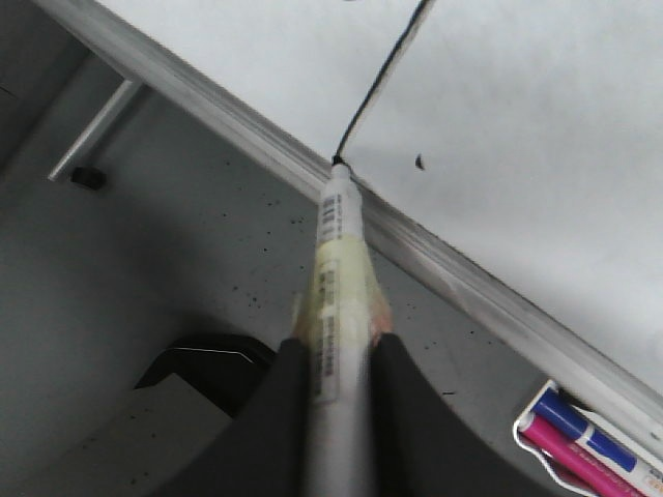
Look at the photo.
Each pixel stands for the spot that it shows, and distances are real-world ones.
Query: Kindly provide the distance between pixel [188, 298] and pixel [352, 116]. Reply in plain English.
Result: distance from pixel [188, 298] to pixel [352, 116] is roughly 39.6 inches
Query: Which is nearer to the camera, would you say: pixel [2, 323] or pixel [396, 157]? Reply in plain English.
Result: Between pixel [2, 323] and pixel [396, 157], the lens is nearest to pixel [396, 157].
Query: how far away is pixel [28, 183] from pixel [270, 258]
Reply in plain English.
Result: Pixel [28, 183] lies at a distance from pixel [270, 258] of about 24.8 inches.
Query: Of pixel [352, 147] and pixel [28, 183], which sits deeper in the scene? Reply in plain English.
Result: Comparing pixel [352, 147] with pixel [28, 183], the object at greater depth is pixel [28, 183].
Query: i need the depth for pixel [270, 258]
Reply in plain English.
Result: Relative to the camera, pixel [270, 258] sits at a depth of 42.9 inches.
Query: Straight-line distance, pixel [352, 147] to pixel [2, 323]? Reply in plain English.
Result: Measured in 3D, the distance from pixel [352, 147] to pixel [2, 323] is 50.1 inches.
